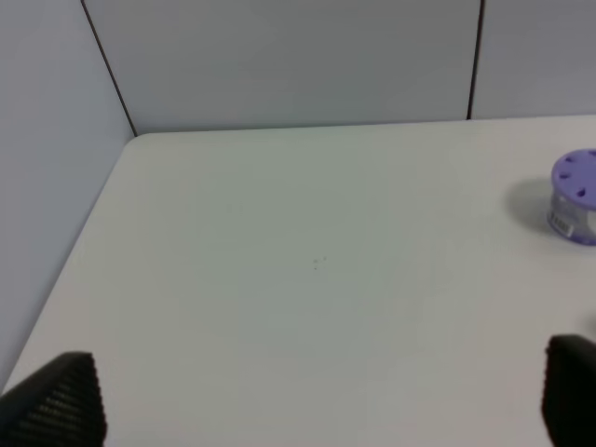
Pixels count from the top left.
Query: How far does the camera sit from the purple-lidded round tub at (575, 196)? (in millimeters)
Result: 461
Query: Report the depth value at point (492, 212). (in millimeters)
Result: 528
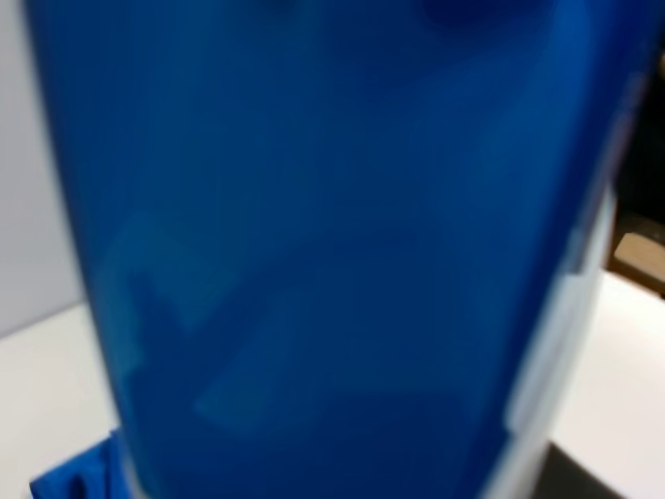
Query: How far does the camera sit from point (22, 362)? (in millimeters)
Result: 392
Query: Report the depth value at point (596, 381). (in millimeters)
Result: 427
